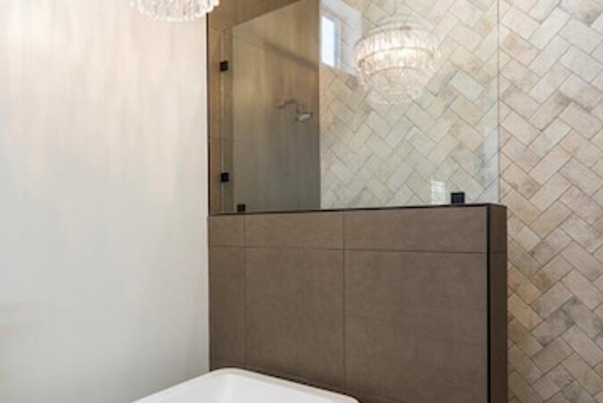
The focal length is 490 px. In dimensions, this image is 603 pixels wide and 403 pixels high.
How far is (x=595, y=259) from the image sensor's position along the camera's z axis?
2.55m

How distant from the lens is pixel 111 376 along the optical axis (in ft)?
7.32

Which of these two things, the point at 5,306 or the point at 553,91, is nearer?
the point at 5,306

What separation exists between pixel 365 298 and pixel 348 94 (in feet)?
3.16

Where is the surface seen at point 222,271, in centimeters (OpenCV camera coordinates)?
(-44, 39, 271)

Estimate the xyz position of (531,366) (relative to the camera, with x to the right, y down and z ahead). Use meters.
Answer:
(1.24, 0.90, 2.69)

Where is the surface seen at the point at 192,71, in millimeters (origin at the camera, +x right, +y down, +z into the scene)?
(-604, -709, 2729)

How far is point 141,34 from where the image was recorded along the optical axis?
2.47 meters

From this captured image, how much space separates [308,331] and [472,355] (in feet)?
2.52

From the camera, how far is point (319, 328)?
2.29 metres

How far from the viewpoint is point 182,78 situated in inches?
105

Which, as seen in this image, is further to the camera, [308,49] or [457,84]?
[308,49]

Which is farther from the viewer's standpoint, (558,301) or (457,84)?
(558,301)

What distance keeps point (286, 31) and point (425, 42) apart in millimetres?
853

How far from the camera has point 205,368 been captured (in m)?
2.71

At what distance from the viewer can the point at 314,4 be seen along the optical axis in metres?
2.58

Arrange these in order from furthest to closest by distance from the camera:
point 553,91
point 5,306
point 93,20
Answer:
point 553,91, point 93,20, point 5,306

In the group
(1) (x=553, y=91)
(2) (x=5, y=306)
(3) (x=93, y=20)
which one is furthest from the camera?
(1) (x=553, y=91)

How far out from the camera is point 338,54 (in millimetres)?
2453

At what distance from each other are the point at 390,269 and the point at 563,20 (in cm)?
168

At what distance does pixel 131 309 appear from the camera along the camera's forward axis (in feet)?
7.70

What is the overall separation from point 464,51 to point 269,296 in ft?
4.67

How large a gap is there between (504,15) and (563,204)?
1091 mm
